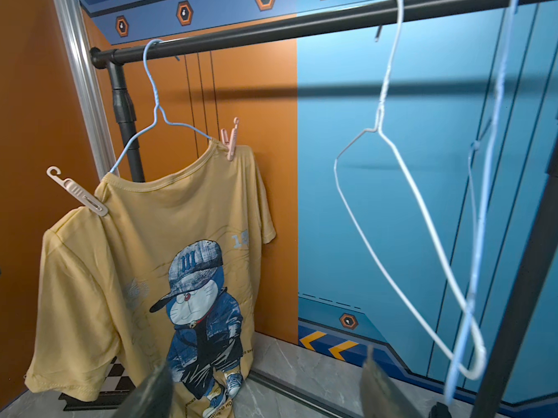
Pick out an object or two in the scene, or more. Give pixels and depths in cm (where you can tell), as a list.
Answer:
- pink plastic clothespin (231,142): 53.9 cm
- light blue wire hanger (157,103)

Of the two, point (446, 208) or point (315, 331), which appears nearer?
point (446, 208)

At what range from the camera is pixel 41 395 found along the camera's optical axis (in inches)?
25.49

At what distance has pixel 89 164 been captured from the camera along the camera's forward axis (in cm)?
81.0

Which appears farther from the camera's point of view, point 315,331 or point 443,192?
point 315,331

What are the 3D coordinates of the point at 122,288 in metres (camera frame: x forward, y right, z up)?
(0.404, -0.234, -0.110)

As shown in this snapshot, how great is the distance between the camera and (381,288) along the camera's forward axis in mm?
655

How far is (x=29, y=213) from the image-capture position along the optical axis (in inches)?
26.77

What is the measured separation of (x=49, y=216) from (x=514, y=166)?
1.041 meters

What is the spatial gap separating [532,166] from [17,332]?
1156 millimetres

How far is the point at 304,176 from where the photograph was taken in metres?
0.638

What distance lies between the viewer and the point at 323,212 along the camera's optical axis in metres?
0.650

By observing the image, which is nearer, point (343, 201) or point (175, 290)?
point (175, 290)

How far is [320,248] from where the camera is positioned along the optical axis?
0.682 metres

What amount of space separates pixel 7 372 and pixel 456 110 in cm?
113.2

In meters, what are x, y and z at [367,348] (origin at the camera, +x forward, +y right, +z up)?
(0.715, 0.225, -0.332)

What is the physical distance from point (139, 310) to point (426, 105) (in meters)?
0.590

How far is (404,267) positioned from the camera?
0.620 metres
